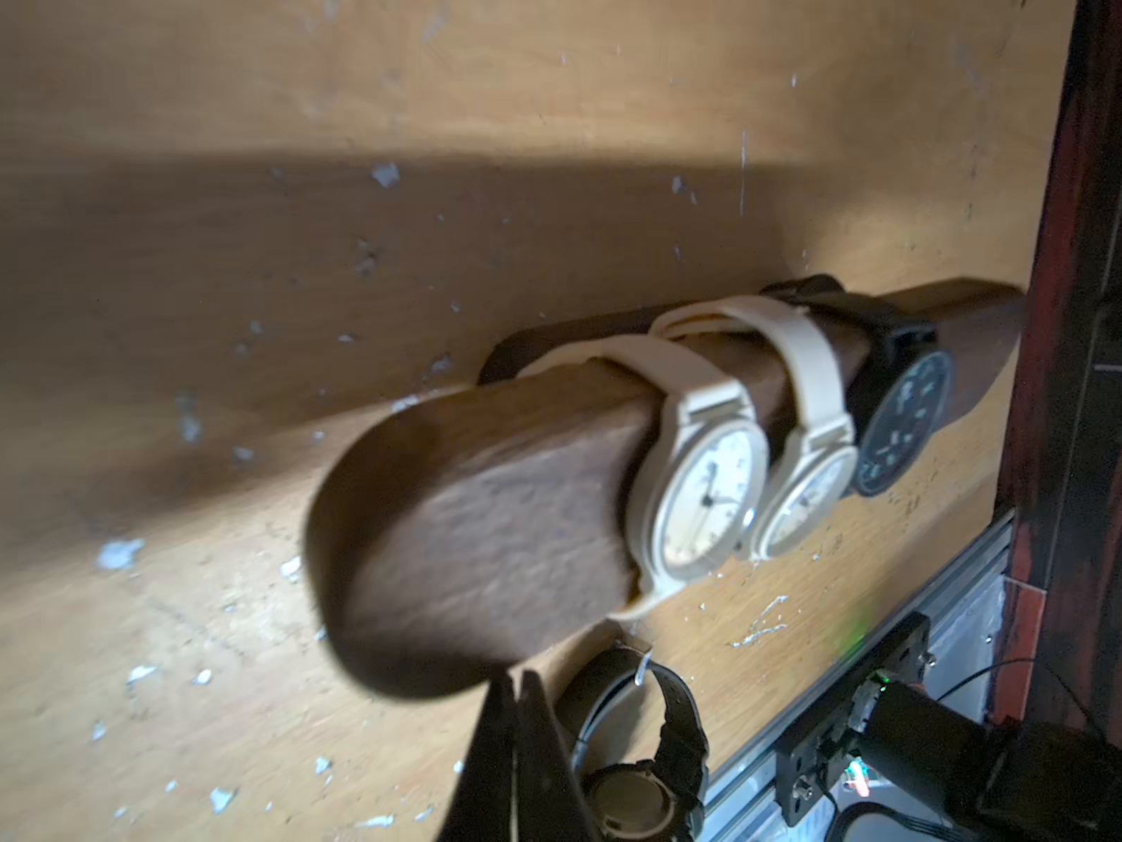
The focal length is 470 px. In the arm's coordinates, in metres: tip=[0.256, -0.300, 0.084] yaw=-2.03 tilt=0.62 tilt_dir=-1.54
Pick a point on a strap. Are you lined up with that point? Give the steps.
Strap: pixel (791, 331)
Going straight down, the gripper lands at: (388, 551)
Error right in the picture ≈ 0.067 m
Error up in the picture ≈ 0.067 m
Picture right, in the arm's axes = (cos(yaw), sin(yaw)) = (cos(-2.03), sin(-2.03)) = (-0.443, -0.896)
Picture up, in the arm's axes = (-sin(yaw), cos(yaw)) = (0.896, -0.443)
Move = error right × picture right + error up × picture up = 0.067 × (-0.443, -0.896) + 0.067 × (0.896, -0.443) = (0.030, -0.090) m
Goal = tip + move = (0.256, -0.300) + (0.030, -0.090) = (0.286, -0.390) m
Length of the move = √(0.030² + (-0.090)²) = 0.095 m
Lined up (within 0.02 m)? 0.095 ≥ 0.02, so no
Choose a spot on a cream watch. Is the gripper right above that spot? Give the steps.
Cream watch: pixel (697, 486)
Going straight down, the gripper lands at: (388, 551)
Error right in the picture ≈ 0.026 m
Error up in the picture ≈ 0.042 m
Picture right, in the arm's axes = (cos(yaw), sin(yaw)) = (cos(-2.03), sin(-2.03)) = (-0.443, -0.896)
Picture up, in the arm's axes = (-sin(yaw), cos(yaw)) = (0.896, -0.443)
Move = error right × picture right + error up × picture up = 0.026 × (-0.443, -0.896) + 0.042 × (0.896, -0.443) = (0.026, -0.042) m
Goal = tip + move = (0.256, -0.300) + (0.026, -0.042) = (0.282, -0.342) m
Length of the move = √(0.026² + (-0.042)²) = 0.049 m
Lined up (within 0.02 m)? 0.049 ≥ 0.02, so no
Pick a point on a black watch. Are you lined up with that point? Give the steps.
Black watch: pixel (903, 384)
Going straight down, the gripper lands at: (388, 551)
Error right in the picture ≈ 0.104 m
Error up in the picture ≈ 0.055 m
Picture right, in the arm's axes = (cos(yaw), sin(yaw)) = (cos(-2.03), sin(-2.03)) = (-0.443, -0.896)
Picture up, in the arm's axes = (-sin(yaw), cos(yaw)) = (0.896, -0.443)
Move = error right × picture right + error up × picture up = 0.104 × (-0.443, -0.896) + 0.055 × (0.896, -0.443) = (0.003, -0.118) m
Goal = tip + move = (0.256, -0.300) + (0.003, -0.118) = (0.259, -0.418) m
Length of the move = √(0.003² + (-0.118)²) = 0.118 m
Lined up (within 0.02 m)? 0.118 ≥ 0.02, so no
